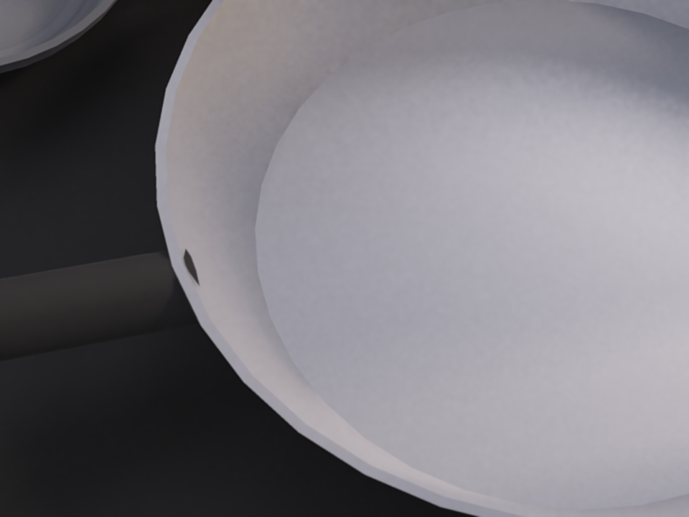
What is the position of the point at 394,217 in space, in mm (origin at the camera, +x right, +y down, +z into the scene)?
(15, -13, 574)

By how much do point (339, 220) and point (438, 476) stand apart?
9.1 cm

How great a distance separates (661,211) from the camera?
576 millimetres

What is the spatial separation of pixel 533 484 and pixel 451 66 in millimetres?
151

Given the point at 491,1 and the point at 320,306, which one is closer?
the point at 320,306

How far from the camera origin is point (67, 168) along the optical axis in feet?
1.932

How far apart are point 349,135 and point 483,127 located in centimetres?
4.2

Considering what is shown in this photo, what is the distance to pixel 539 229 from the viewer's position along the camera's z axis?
57.2 centimetres

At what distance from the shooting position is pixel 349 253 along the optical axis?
567mm

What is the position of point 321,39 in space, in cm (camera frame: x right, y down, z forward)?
(-0.7, -7.0, 59.9)

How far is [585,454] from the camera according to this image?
0.530 m

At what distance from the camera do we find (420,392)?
0.540 meters

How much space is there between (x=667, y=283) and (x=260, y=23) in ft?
0.482

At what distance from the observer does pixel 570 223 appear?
573 mm

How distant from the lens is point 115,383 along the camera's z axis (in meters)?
0.546

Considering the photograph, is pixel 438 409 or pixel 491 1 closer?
pixel 438 409

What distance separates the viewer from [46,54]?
0.585 m

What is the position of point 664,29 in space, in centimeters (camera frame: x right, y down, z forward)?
(10.5, -7.5, 61.7)

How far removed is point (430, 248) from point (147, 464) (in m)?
0.108

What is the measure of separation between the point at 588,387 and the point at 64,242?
164 mm
